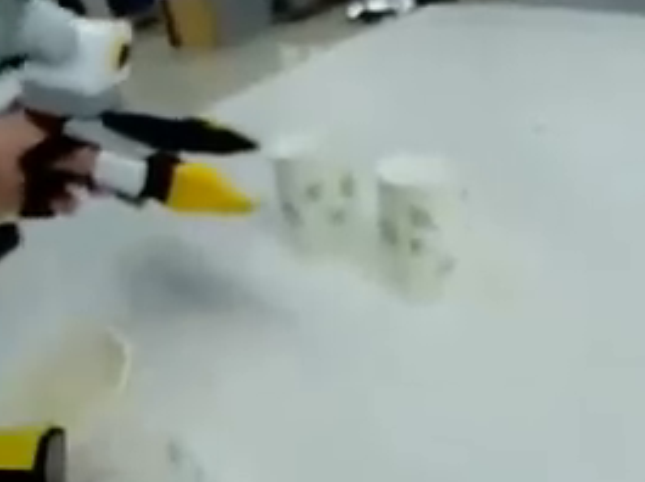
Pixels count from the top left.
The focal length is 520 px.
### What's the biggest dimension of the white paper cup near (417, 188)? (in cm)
9.2 cm.

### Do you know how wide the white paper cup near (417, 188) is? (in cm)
5.3 cm.

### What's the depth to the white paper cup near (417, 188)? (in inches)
11.8 in.

